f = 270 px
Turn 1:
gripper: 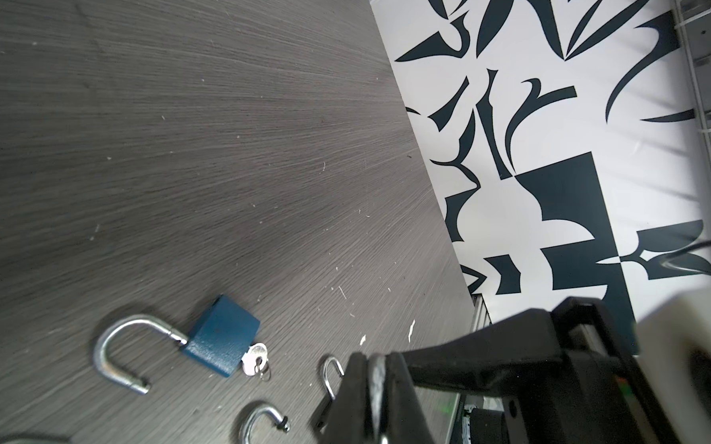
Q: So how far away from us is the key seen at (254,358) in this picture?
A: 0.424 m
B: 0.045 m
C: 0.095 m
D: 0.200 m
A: D
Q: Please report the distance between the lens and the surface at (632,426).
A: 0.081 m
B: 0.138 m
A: A
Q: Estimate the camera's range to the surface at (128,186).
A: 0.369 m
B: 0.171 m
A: B
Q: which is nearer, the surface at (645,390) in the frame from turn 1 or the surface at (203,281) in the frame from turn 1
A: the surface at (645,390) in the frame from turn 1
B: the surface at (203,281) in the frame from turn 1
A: A
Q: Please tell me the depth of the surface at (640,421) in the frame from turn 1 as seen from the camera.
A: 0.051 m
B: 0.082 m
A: B
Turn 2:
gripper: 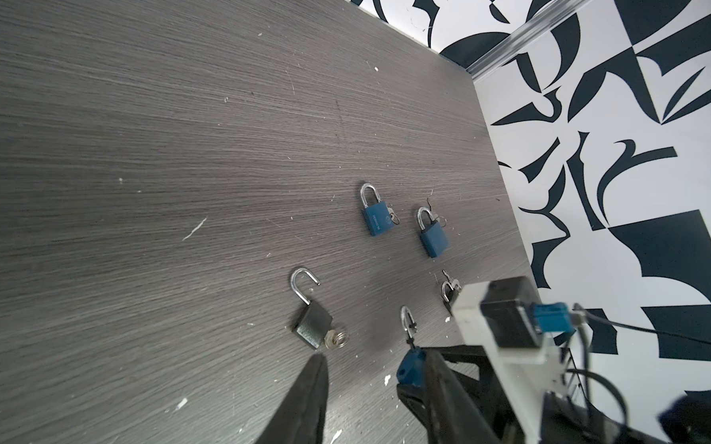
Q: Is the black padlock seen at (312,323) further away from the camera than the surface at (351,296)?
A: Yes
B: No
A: B
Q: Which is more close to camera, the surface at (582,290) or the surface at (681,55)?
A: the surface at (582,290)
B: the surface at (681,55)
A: B
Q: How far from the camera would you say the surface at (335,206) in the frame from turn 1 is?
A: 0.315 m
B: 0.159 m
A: A
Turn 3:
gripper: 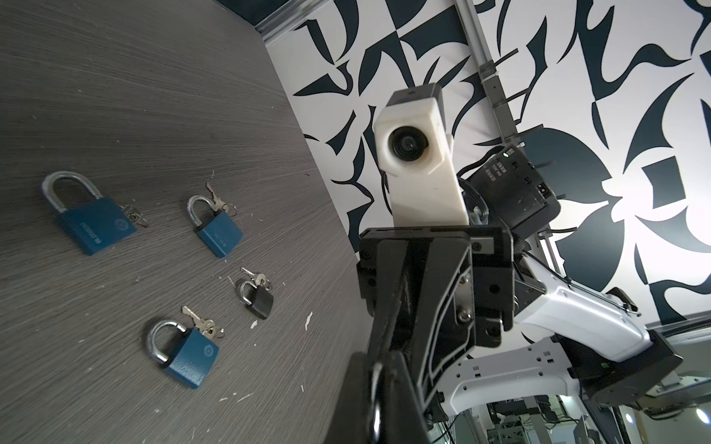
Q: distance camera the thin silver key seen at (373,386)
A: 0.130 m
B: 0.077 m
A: B
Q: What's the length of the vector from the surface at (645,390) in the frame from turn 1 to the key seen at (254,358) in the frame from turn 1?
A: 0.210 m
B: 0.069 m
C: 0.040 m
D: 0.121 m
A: A
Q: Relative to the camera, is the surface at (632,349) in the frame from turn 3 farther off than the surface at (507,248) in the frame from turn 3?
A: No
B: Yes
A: B
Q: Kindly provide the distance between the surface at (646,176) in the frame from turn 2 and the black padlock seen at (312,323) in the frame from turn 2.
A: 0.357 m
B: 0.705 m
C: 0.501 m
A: B
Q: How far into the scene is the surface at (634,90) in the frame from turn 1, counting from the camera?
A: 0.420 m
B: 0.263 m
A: A
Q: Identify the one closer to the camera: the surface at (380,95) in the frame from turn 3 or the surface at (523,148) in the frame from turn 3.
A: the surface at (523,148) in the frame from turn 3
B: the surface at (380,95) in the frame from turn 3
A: A
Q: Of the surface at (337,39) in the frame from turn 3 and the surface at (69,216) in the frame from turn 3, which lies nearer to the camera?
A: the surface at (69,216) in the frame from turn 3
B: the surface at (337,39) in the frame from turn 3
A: A
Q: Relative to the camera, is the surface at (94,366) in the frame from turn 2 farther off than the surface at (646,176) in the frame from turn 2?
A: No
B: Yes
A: A
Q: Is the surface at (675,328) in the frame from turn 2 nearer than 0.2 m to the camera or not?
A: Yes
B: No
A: B
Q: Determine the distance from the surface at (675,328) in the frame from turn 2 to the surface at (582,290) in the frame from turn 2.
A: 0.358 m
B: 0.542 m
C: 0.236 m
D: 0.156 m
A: D
